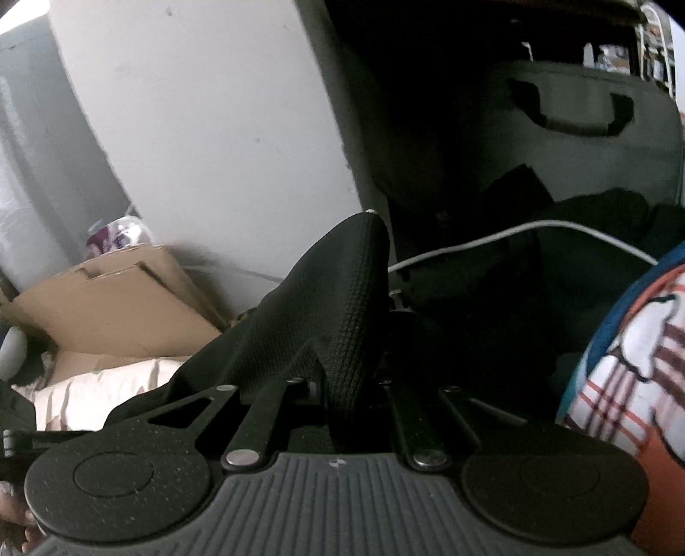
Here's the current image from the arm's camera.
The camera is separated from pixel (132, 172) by 25.6 cm.
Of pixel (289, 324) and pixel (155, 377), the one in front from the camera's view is pixel (289, 324).
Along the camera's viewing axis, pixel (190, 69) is 19.0 cm out.
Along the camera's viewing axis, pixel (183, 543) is 3.2 cm out.
